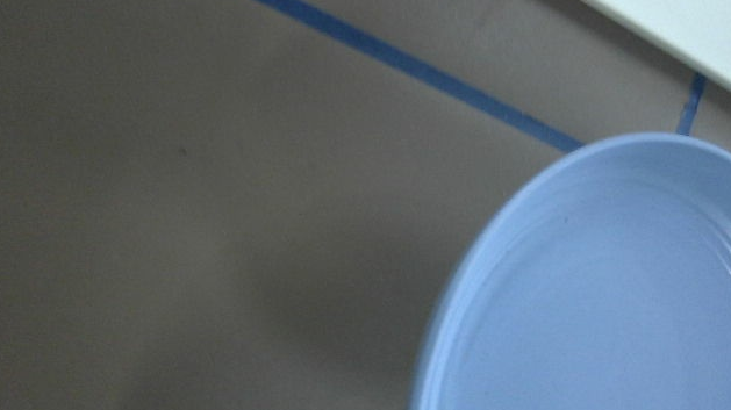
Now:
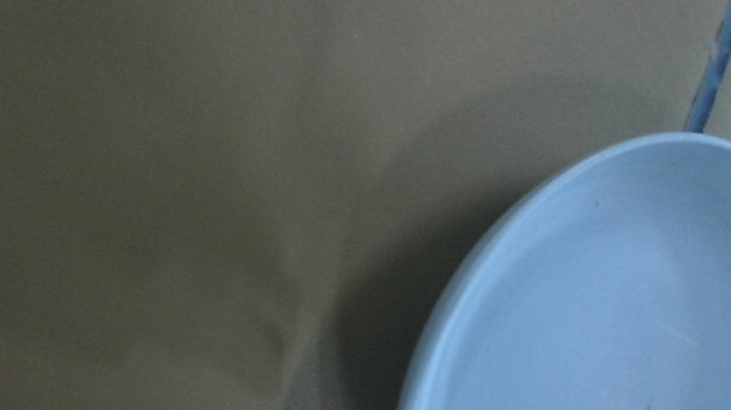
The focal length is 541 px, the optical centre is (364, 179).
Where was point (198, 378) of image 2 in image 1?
out of view
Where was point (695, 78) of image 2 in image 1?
hidden
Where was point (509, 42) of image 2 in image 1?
hidden
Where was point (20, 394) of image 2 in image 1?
out of view
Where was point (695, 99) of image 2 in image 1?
hidden
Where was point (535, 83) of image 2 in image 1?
hidden
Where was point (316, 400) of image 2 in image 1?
out of view
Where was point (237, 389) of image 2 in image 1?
out of view
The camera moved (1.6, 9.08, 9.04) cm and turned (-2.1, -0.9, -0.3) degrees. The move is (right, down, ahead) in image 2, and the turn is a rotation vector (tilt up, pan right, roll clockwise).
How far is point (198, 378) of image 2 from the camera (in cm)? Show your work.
In image 1: out of view, so can't triangulate
Depth by eye ≈ 16.8 cm
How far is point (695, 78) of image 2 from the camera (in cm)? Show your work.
In image 1: hidden, so can't triangulate
Depth by eye ≈ 21.7 cm
